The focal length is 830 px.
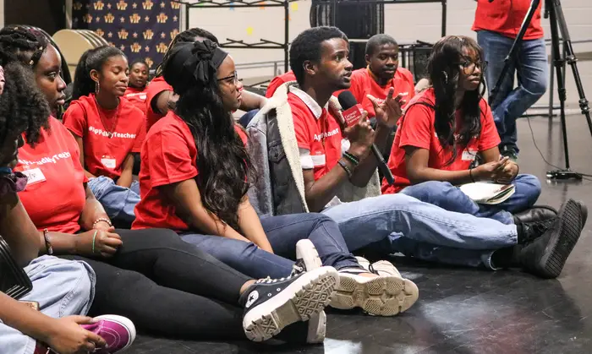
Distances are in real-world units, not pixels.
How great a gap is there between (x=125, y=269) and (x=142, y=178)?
0.29 metres

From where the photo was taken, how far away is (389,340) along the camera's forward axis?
2.30 metres

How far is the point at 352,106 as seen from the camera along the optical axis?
3.08 m

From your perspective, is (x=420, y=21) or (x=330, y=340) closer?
(x=330, y=340)

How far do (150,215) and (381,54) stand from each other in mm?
2545

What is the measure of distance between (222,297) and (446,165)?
136 cm

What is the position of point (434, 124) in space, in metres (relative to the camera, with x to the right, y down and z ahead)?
(0.54, -0.20, 3.21)

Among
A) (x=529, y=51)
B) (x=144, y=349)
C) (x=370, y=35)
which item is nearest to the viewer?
(x=144, y=349)

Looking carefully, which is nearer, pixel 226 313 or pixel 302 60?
pixel 226 313

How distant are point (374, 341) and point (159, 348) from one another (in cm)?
58

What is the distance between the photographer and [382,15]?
21.7 feet

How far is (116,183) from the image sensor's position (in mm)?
3490

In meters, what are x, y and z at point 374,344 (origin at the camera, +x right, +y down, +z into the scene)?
(0.21, 0.46, 2.26)

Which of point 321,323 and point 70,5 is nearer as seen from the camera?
point 321,323

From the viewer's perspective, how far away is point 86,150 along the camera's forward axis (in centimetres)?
348

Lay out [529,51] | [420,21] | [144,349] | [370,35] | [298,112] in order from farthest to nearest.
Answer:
[420,21], [370,35], [529,51], [298,112], [144,349]

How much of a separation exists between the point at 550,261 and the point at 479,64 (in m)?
0.88

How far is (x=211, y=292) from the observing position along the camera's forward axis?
220 centimetres

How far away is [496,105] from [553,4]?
78 cm

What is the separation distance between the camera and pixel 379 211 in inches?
112

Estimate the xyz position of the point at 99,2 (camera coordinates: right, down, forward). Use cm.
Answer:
(-189, -168, 799)

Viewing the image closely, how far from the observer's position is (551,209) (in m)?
3.12

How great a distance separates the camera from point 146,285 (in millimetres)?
2260
